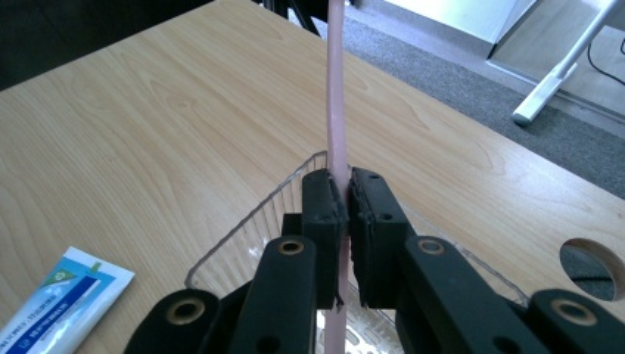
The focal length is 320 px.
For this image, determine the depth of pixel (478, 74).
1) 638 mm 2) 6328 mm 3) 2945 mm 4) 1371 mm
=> 4
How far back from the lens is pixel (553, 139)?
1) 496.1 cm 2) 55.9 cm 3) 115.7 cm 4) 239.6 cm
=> 3
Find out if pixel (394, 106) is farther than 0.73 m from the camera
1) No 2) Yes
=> 1
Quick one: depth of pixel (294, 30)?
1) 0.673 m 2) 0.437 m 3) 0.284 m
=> 2
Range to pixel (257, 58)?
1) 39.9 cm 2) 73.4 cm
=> 1
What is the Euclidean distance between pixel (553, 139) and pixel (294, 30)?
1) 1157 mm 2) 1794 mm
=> 1
